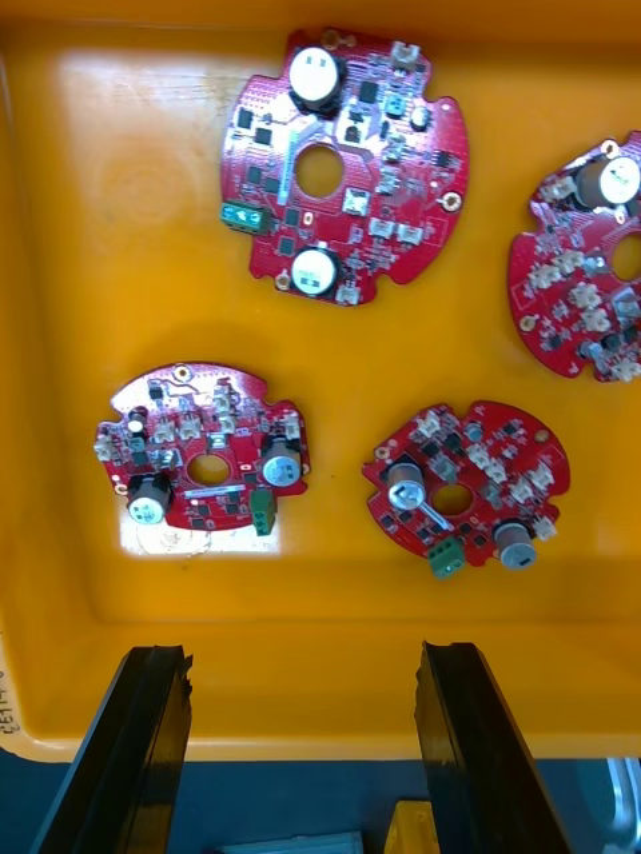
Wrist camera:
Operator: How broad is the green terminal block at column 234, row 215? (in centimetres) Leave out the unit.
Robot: 1.0
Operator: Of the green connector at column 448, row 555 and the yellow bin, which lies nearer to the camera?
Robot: yellow bin
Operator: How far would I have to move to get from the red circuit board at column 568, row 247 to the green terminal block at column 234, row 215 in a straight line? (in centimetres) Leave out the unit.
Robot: 12.8
